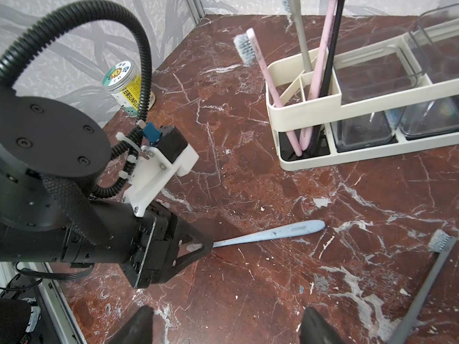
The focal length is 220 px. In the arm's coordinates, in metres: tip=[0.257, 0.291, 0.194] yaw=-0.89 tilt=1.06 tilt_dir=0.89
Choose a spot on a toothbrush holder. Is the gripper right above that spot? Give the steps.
Toothbrush holder: at (393, 93)
Spot straight below the gripper: (283, 329)
Error right in the picture ≈ 0.144 m
Error up in the picture ≈ 0.183 m
Picture right, in the arm's axes = (cos(yaw), sin(yaw)) = (cos(-0.89), sin(-0.89)) = (0.629, -0.777)
Picture up, in the arm's axes = (-sin(yaw), cos(yaw)) = (0.777, 0.629)
Move = error right * picture right + error up * picture up = 0.144 * (0.629, -0.777) + 0.183 * (0.777, 0.629) = (0.233, 0.003) m
New position = tip + move = (0.257, 0.291) + (0.233, 0.003) = (0.490, 0.294) m
Distance to move = sqrt(0.233^2 + 0.003^2) = 0.233 m
Lined up (within 0.02 m)? 0.233 >= 0.02, so no
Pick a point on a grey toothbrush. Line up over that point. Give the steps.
Grey toothbrush: at (420, 297)
Spot straight below the gripper: (283, 329)
Error right in the picture ≈ 0.133 m
Error up in the picture ≈ 0.024 m
Picture right, in the arm's axes = (cos(yaw), sin(yaw)) = (cos(-0.89), sin(-0.89)) = (0.629, -0.777)
Picture up, in the arm's axes = (-sin(yaw), cos(yaw)) = (0.777, 0.629)
Move = error right * picture right + error up * picture up = 0.133 * (0.629, -0.777) + 0.024 * (0.777, 0.629) = (0.102, -0.088) m
New position = tip + move = (0.257, 0.291) + (0.102, -0.088) = (0.359, 0.203) m
Distance to move = sqrt(0.102^2 + (-0.088)^2) = 0.135 m
Lined up before moving (within 0.02 m)? 0.135 >= 0.02, so no
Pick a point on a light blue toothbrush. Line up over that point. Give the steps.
Light blue toothbrush: at (271, 233)
Spot straight below the gripper: (283, 329)
Error right in the picture ≈ -0.002 m
Error up in the picture ≈ 0.102 m
Picture right, in the arm's axes = (cos(yaw), sin(yaw)) = (cos(-0.89), sin(-0.89)) = (0.629, -0.777)
Picture up, in the arm's axes = (-sin(yaw), cos(yaw)) = (0.777, 0.629)
Move = error right * picture right + error up * picture up = -0.002 * (0.629, -0.777) + 0.102 * (0.777, 0.629) = (0.078, 0.066) m
New position = tip + move = (0.257, 0.291) + (0.078, 0.066) = (0.335, 0.357) m
Distance to move = sqrt(0.078^2 + 0.066^2) = 0.102 m
Lined up before moving (within 0.02 m)? 0.102 >= 0.02, so no
